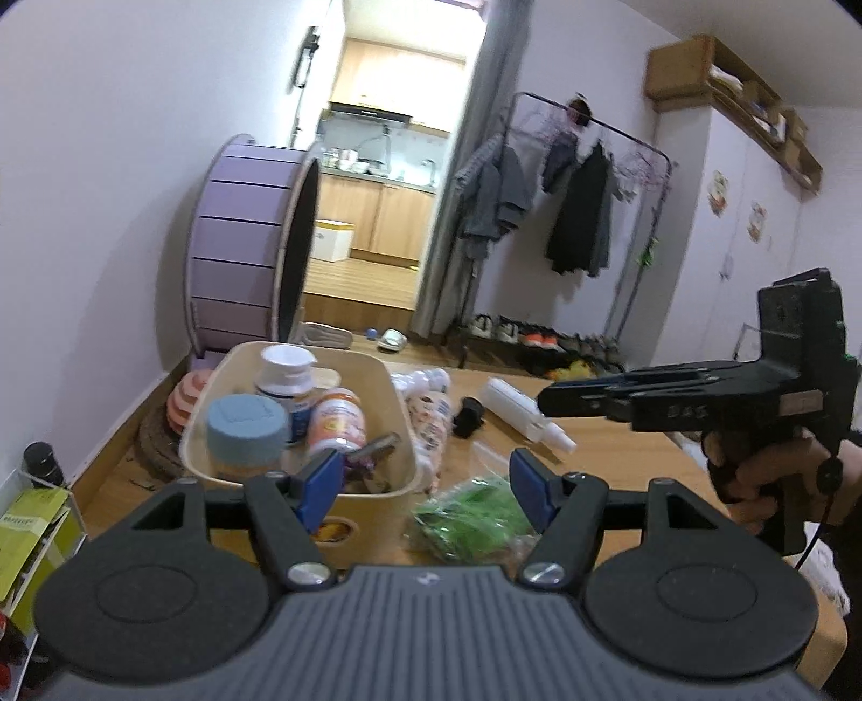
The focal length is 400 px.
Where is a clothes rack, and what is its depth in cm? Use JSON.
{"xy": [620, 134], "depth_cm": 179.7}
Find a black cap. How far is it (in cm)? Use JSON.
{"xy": [469, 416], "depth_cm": 40.6}
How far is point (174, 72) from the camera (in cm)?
67.8
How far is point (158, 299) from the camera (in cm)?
101.2
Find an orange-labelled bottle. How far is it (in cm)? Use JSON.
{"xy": [337, 421], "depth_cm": 29.5}
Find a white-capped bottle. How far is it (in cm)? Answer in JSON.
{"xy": [286, 372], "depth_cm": 29.8}
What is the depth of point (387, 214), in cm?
343.3
